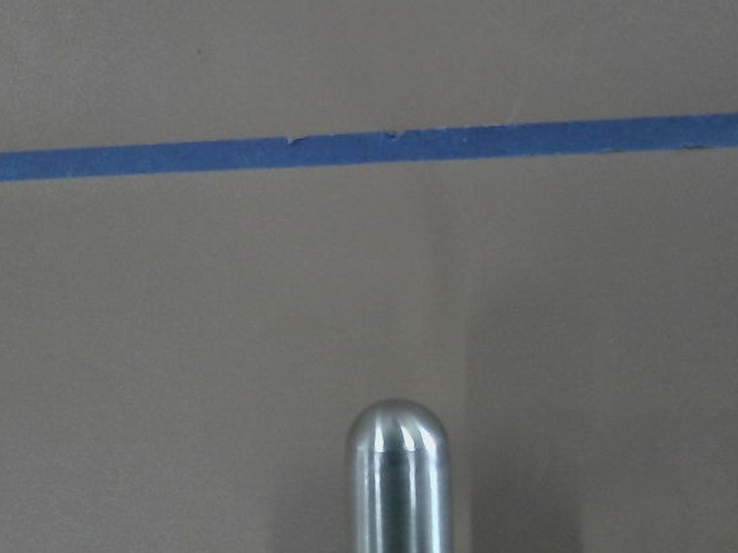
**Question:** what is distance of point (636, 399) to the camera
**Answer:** About 17.4 centimetres.

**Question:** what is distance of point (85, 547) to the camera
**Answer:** About 19.4 centimetres.

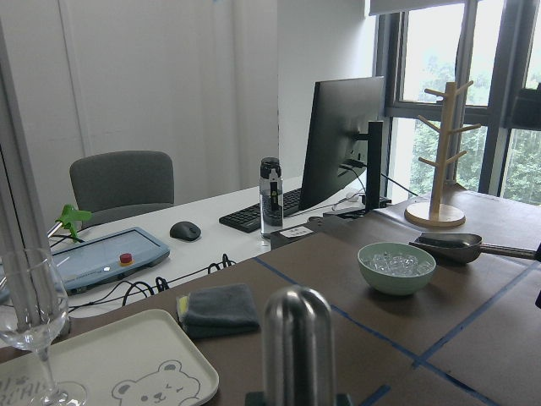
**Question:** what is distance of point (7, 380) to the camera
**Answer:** About 51.7 centimetres.

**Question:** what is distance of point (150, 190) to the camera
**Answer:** About 186.2 centimetres.

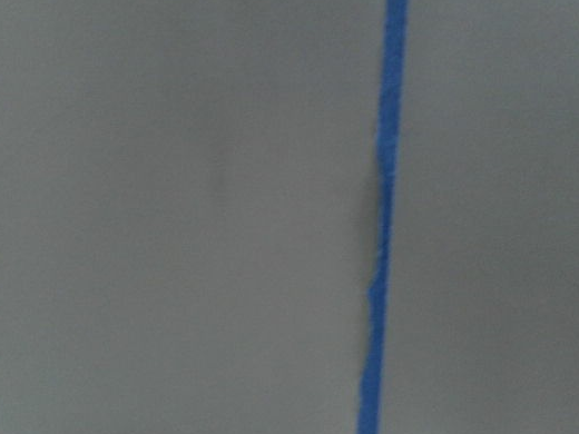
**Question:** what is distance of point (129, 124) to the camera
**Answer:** About 26.9 centimetres.

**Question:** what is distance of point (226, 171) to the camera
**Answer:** About 25.9 centimetres.

